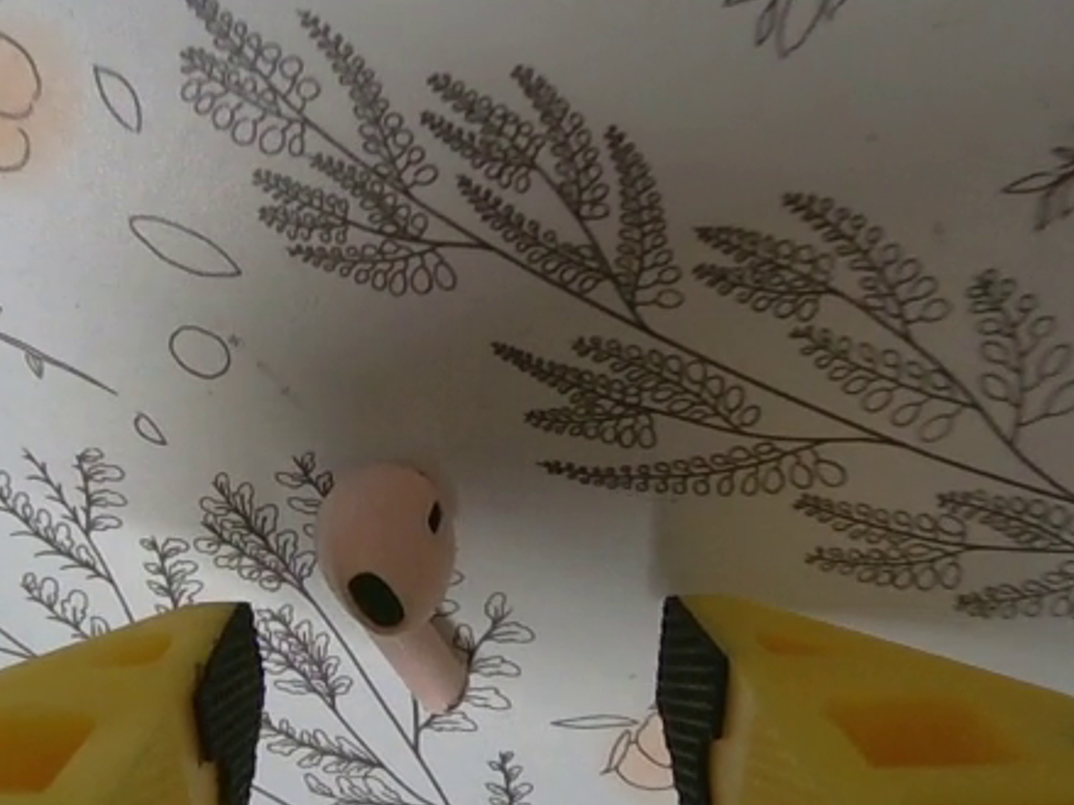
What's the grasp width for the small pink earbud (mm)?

11 mm

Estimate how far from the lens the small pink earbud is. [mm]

93 mm

